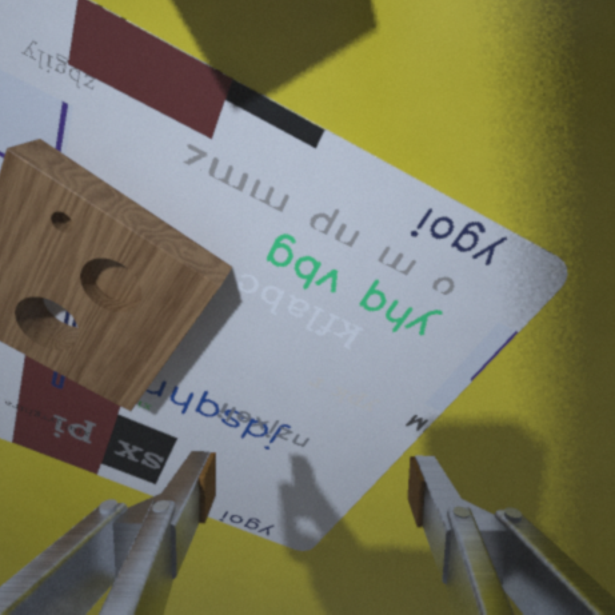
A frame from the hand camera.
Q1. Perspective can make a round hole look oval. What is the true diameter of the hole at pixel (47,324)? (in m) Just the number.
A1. 0.03

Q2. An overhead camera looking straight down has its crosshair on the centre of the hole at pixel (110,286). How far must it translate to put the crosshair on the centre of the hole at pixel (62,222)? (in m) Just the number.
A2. 0.04

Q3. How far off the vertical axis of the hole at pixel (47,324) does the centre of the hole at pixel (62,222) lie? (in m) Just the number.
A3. 0.06

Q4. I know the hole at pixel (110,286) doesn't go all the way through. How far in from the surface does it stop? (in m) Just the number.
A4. 0.01

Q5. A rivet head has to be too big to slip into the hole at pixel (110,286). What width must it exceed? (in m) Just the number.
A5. 0.03

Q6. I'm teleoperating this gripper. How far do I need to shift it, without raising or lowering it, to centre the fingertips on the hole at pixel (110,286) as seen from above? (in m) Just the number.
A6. 0.11

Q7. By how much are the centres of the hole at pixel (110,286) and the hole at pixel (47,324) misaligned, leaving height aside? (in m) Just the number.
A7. 0.05

